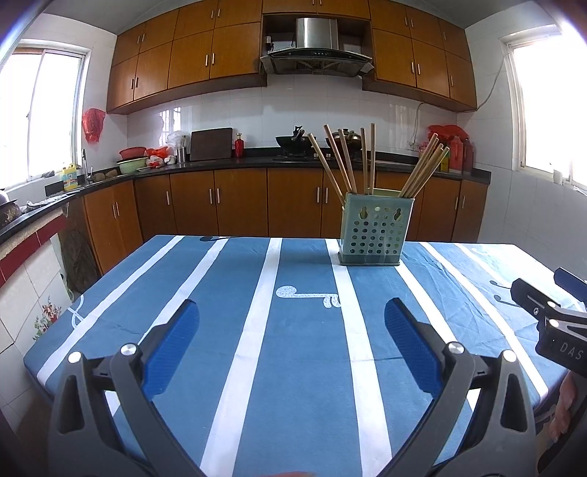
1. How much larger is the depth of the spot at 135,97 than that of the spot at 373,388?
The depth gap between the spot at 373,388 and the farther spot at 135,97 is 4.0 feet.
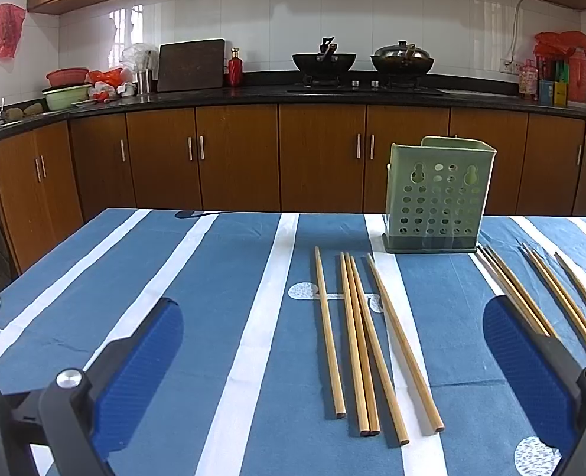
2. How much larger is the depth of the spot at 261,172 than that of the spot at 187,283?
The depth gap between the spot at 187,283 and the farther spot at 261,172 is 4.0 feet.
